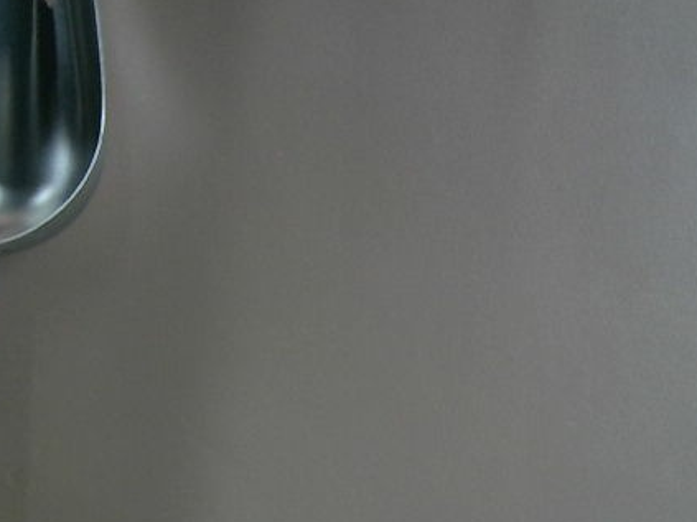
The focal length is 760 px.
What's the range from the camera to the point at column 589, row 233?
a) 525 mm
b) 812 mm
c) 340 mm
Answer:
c
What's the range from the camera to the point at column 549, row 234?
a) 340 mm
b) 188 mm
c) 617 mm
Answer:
a
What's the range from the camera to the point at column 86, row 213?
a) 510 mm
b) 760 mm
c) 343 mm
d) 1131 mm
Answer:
c
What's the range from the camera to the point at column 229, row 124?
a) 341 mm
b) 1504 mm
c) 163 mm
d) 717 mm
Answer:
a
